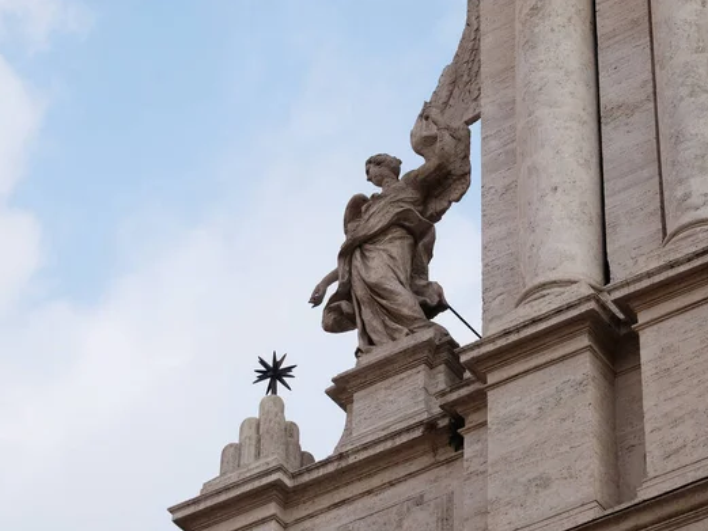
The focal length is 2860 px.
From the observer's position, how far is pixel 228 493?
62.9 feet

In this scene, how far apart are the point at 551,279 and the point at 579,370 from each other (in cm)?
94

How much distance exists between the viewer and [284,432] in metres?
19.7

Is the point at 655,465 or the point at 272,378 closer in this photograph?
the point at 655,465

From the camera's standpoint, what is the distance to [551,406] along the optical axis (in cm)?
1757

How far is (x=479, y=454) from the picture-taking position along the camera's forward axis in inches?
715

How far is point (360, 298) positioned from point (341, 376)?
0.72 metres

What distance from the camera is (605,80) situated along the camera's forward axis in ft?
64.6

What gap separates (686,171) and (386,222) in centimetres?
294

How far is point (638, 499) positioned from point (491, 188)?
4059 millimetres

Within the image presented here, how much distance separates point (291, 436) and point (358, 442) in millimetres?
789

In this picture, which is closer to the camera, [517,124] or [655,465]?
[655,465]

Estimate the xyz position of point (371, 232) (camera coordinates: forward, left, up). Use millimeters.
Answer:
(20453, -126, 233)

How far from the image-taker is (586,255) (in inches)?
731

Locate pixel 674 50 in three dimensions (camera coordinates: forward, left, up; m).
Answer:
(19.06, -2.14, 1.43)

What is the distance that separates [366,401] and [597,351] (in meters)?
2.30

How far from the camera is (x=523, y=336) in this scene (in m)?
17.9

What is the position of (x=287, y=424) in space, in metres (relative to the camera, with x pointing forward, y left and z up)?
(19.77, 0.46, -1.10)

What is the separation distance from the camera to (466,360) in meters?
18.1

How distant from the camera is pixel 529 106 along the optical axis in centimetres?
1961
